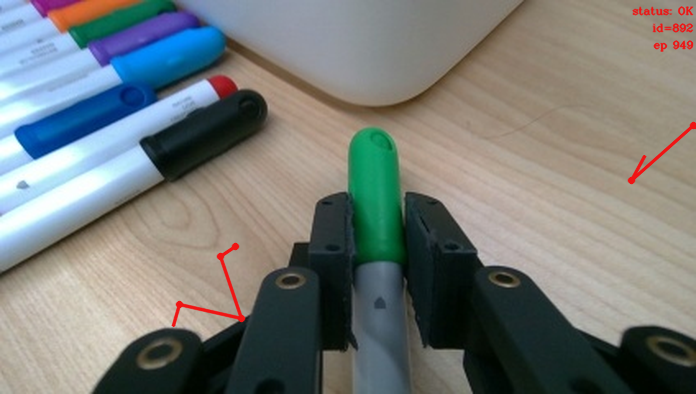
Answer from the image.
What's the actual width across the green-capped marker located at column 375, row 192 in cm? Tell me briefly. In reality, the green-capped marker located at column 375, row 192 is 1.4 centimetres wide.
